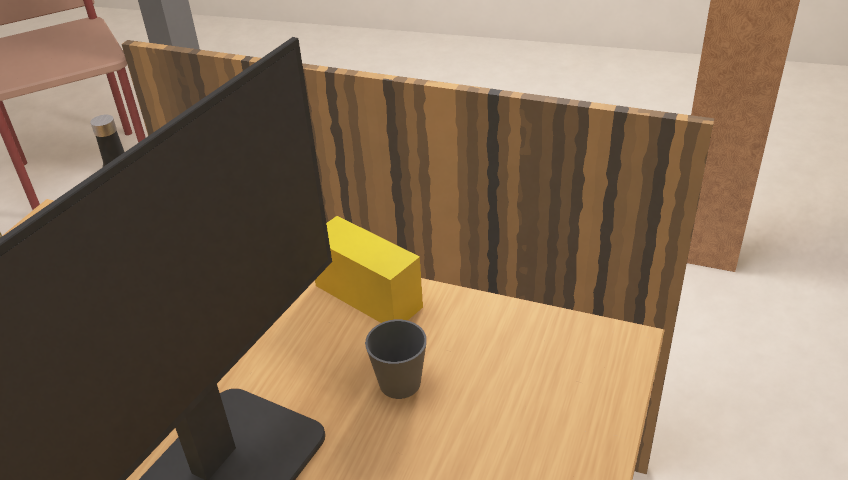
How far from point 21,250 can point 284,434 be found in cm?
48.2

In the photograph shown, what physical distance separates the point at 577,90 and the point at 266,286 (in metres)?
2.47

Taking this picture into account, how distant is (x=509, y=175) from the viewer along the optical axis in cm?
150.9

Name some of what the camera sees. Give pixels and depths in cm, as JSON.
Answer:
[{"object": "cup", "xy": [397, 348], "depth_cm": 113.7}]

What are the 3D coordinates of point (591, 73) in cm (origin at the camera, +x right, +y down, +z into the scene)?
(67.0, -66.6, 335.5)

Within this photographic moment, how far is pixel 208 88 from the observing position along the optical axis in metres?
1.64

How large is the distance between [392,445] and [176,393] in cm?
29.0

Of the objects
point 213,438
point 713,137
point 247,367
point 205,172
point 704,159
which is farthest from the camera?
point 713,137

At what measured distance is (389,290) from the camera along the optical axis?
1.17 m

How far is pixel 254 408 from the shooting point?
110.0cm

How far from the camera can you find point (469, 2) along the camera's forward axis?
3.59 m

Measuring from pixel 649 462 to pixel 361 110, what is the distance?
1.03 metres

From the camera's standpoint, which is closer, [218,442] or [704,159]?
[218,442]

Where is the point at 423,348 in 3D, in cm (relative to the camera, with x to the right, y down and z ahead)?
(-0.1, 13.9, 107.2)

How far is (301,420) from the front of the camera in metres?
1.08

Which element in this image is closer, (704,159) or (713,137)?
(704,159)

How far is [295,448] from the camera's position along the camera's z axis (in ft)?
3.43

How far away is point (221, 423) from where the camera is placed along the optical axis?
3.304ft
